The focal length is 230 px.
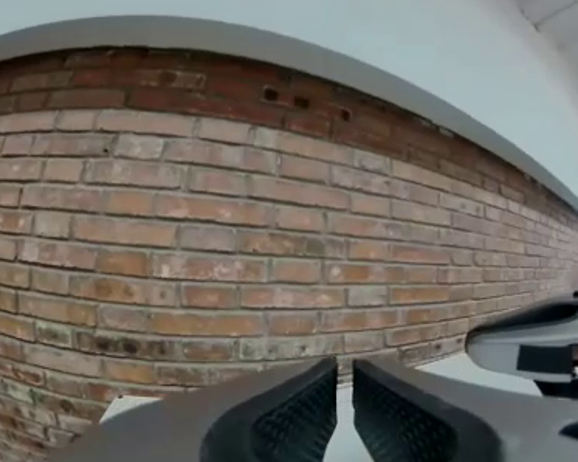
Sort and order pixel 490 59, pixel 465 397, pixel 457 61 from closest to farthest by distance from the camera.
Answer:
1. pixel 465 397
2. pixel 457 61
3. pixel 490 59

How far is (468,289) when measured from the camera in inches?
24.48

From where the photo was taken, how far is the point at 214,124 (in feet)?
1.677

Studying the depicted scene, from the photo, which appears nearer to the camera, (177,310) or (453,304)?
(177,310)

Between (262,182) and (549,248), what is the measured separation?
4.868 ft

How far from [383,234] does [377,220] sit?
0.041 metres

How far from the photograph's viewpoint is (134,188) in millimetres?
471

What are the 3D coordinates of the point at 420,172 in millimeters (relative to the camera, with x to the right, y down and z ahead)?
(381, -180, 611)

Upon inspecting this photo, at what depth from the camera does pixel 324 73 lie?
0.501 metres

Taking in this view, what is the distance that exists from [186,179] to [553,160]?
144.4cm

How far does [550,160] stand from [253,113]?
1.242 m

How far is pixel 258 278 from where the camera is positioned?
0.502 metres

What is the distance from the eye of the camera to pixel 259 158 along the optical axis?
52.4 centimetres

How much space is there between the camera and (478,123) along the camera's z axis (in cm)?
51.7

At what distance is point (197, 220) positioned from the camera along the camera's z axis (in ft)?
1.609

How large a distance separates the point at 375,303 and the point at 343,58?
58.5cm

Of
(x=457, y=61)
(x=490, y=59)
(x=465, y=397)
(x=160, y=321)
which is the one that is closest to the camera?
(x=465, y=397)

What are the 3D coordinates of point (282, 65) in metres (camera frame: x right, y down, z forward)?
(-0.030, -0.387, 0.502)

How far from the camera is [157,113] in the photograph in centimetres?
48.9

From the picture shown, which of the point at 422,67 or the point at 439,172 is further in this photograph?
the point at 439,172

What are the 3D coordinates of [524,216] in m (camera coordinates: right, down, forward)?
(1.054, -0.087, 0.731)

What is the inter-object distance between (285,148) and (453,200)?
54.6cm

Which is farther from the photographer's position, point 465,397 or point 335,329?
point 335,329
